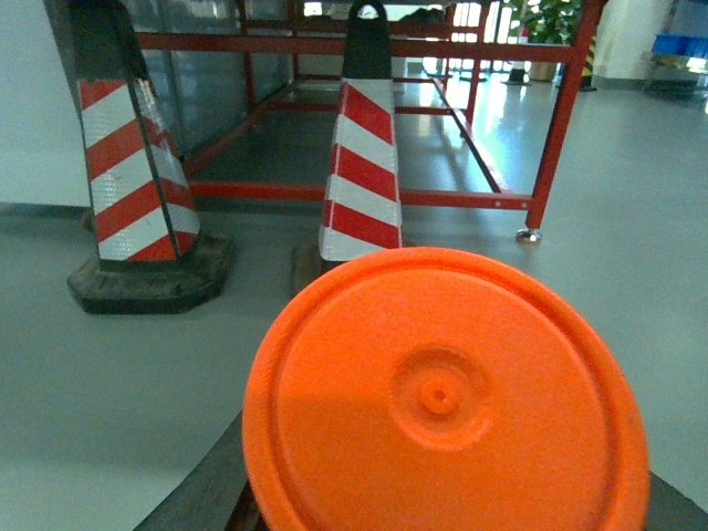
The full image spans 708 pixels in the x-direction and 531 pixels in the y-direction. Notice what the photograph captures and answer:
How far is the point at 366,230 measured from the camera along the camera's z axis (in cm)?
107.2

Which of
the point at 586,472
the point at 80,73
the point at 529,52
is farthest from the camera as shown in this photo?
the point at 529,52

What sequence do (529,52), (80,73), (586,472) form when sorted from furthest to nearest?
(529,52) > (80,73) > (586,472)

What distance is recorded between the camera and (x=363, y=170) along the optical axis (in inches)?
39.90

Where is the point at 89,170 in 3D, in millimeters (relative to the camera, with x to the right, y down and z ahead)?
(-597, -226, 968)

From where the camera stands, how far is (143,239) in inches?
41.02

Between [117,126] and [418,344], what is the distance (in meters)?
1.066

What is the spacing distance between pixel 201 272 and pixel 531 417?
112.7 centimetres

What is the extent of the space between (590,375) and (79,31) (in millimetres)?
1106

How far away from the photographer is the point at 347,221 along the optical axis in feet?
3.467

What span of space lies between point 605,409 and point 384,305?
0.114ft

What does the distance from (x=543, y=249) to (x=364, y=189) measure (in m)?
0.680

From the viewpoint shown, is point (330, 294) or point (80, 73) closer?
point (330, 294)

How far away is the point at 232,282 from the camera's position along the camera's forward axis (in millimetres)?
1185

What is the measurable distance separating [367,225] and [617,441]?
3.332 ft

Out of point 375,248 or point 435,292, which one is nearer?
point 435,292

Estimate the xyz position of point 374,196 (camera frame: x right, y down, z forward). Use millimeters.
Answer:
(26, -182, 1040)

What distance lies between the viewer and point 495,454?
64 mm

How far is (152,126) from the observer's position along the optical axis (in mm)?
981

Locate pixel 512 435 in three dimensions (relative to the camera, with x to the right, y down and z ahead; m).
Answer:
(0.021, 0.023, 0.064)

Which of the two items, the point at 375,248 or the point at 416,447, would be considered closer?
the point at 416,447

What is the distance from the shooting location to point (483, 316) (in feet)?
0.212

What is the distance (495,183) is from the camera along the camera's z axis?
1518 mm
